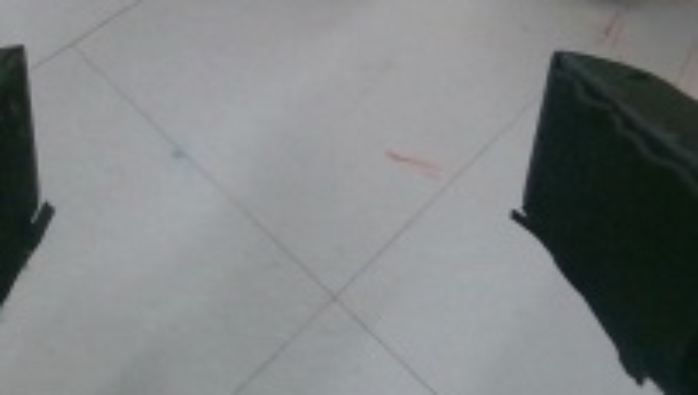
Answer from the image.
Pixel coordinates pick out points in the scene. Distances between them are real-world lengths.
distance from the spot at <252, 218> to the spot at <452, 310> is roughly 49 mm
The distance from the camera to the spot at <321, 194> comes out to 179 mm.
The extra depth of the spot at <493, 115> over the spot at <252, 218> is 30 mm.
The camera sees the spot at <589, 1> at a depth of 230 mm.
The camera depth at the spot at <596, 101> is 101 mm.
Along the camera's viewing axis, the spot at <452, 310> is 172 mm out.
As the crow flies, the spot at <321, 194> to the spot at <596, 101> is 88 mm.
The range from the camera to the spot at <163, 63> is 187 mm.
